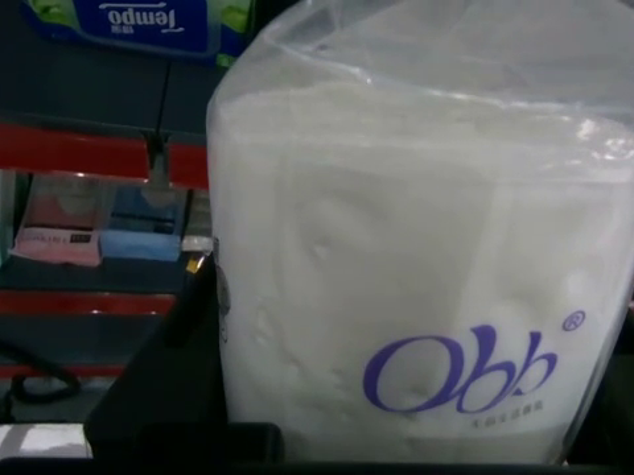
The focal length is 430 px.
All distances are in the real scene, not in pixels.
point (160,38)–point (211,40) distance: 41 mm.
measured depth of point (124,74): 378 mm.
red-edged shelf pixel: (38,143)
